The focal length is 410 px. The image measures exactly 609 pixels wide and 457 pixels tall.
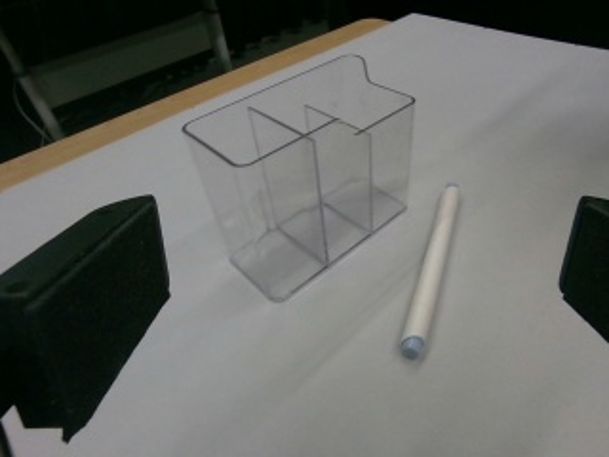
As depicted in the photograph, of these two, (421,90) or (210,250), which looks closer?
(210,250)

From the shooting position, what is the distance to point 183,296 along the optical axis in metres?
0.278

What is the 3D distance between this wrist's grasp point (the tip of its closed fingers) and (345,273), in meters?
0.165

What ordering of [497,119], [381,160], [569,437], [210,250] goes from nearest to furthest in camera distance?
[569,437] < [381,160] < [210,250] < [497,119]

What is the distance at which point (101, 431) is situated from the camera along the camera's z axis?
21.8 centimetres

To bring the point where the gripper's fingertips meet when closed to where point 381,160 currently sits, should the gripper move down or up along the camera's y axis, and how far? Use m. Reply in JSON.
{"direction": "up", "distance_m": 0.045}

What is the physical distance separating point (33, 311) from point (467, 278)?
0.242 m

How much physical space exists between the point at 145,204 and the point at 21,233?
33.2 centimetres

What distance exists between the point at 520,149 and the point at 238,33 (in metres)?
2.352

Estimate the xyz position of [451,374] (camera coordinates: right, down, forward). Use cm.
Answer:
(7.7, 7.6, 21.1)

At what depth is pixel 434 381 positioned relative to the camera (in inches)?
8.25

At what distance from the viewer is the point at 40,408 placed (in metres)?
0.063

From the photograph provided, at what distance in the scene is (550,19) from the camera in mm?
672

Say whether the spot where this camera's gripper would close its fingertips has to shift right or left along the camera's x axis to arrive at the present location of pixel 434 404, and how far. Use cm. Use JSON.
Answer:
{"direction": "right", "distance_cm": 4.7}

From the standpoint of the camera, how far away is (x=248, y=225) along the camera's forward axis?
226 mm

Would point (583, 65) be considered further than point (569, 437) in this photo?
Yes

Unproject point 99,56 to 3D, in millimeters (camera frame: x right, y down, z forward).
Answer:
(-768, -650, 1606)

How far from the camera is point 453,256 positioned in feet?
0.887

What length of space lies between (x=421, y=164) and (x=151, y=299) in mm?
306

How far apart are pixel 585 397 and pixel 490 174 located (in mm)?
188

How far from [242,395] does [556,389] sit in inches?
6.30

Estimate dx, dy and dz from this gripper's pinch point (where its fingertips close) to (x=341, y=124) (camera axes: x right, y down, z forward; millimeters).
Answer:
(2, -56, 106)

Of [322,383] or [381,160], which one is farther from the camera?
[381,160]

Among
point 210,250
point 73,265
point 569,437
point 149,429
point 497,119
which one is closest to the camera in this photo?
point 73,265

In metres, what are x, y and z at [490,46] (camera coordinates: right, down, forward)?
(0.245, -0.240, 0.526)

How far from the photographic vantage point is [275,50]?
2.478 metres

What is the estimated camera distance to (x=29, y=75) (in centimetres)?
149.7
